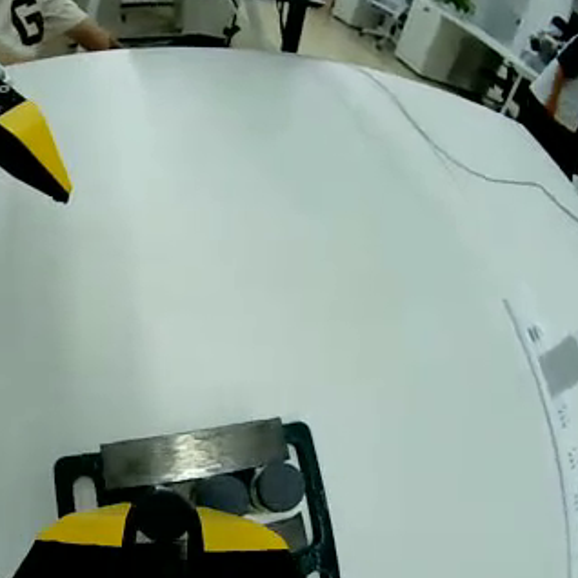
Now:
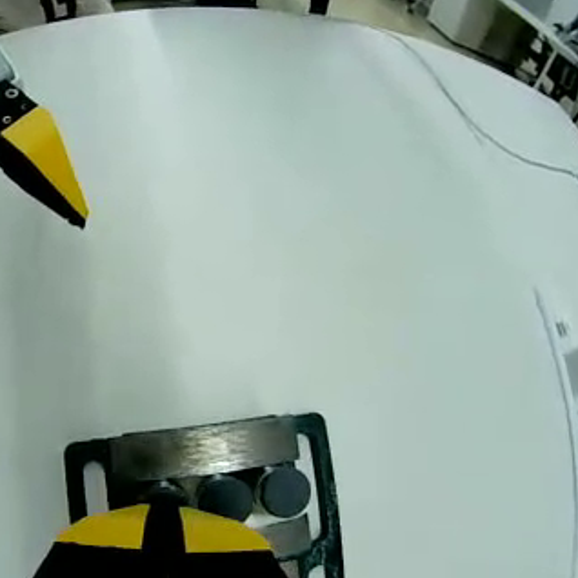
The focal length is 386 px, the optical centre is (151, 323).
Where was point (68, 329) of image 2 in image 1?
[53, 346]
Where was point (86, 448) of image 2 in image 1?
[76, 462]
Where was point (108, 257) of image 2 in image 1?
[91, 268]
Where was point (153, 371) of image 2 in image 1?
[139, 385]
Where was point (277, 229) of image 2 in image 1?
[254, 250]
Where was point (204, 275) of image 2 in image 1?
[186, 293]
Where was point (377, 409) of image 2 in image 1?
[359, 416]
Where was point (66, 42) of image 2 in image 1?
[50, 73]
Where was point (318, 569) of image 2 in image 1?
[315, 574]
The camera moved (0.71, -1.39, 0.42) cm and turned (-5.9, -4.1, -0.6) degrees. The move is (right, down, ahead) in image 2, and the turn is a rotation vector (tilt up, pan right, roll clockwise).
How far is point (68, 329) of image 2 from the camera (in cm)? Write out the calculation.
Match in image 1: (53, 346)
Lens distortion: small
Corrected for the turn = (53, 346) rotated by (5.9, 4.1, 0.6) degrees = (82, 305)
Disparity in y = 305 − 329 = -24 px
Pixels from centre = 305 − 323 = -18 px
Depth = (focal length × move down − pixels from centre × move ahead) / disparity = (386 × (-1.39) − (-18) × 0.42) / (-24) = (-536.54 − (-7.56)) / (-24) = -528.98 / (-24) = 22.0 cm
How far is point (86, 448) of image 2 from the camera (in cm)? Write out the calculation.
Match in image 1: (76, 462)
Lens distortion: too large to triangulate
Estimated depth ≈ 18.9 cm
